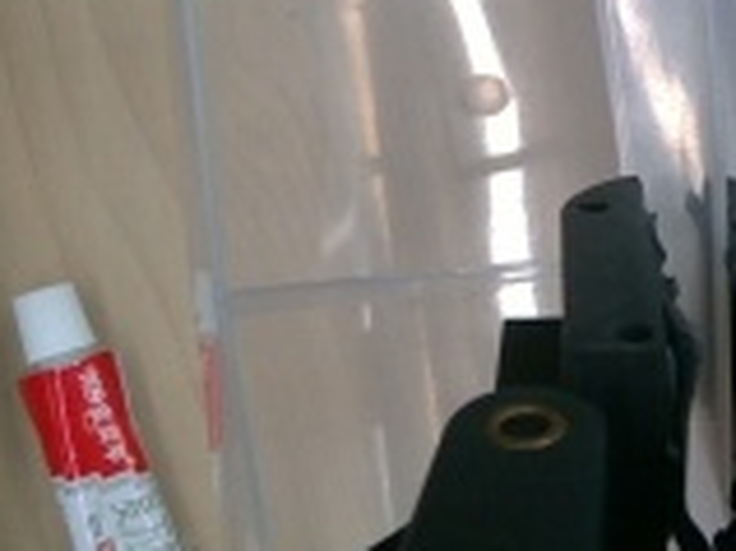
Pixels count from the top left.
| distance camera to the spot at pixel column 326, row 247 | 0.279 m |
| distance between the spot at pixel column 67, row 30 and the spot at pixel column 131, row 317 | 0.077 m |
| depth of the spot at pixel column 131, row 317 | 0.274 m |
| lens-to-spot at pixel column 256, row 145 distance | 0.279 m |
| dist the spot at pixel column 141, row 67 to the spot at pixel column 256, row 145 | 0.037 m |
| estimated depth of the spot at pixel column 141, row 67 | 0.283 m |
